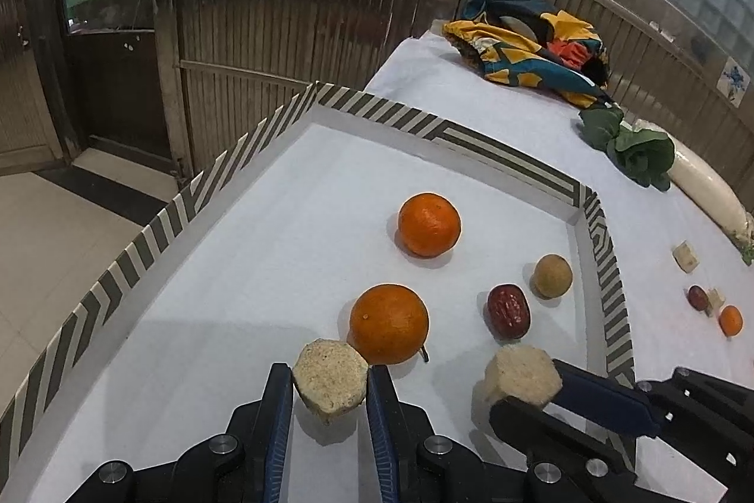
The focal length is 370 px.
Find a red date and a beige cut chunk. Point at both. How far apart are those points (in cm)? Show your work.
Red date: at (509, 311), depth ≈ 16.0 cm
Beige cut chunk: at (330, 390), depth ≈ 11.4 cm
Difference in the image plane ≈ 8.9 cm
Depth difference = 16.0 - 11.4 = 4.6 cm
Total distance = √(difference in the image plane² + depth difference²) = √(8.9² + 4.6²) = 10.0 cm
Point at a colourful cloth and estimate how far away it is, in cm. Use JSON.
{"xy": [534, 44], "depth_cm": 37.3}
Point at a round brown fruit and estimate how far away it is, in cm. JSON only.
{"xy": [552, 275], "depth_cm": 17.5}
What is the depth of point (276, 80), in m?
0.80
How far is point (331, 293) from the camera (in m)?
0.17
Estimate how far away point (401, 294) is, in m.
0.14
